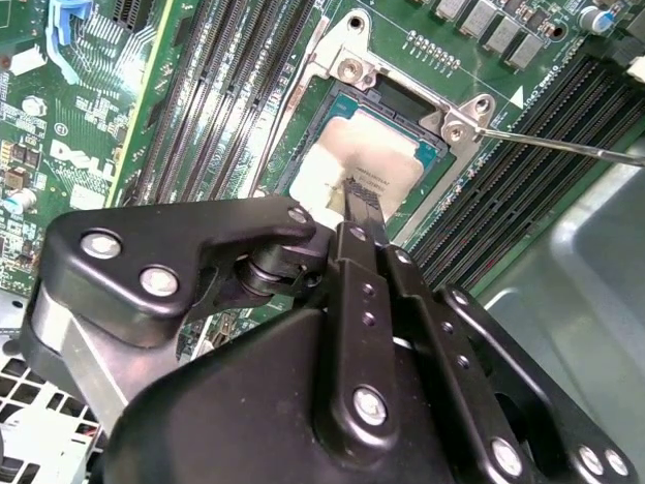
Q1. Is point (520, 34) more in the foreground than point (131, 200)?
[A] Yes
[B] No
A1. A

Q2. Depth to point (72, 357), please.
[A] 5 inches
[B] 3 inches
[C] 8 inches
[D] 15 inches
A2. B

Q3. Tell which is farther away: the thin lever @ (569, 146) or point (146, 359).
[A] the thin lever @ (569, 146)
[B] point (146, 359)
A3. A

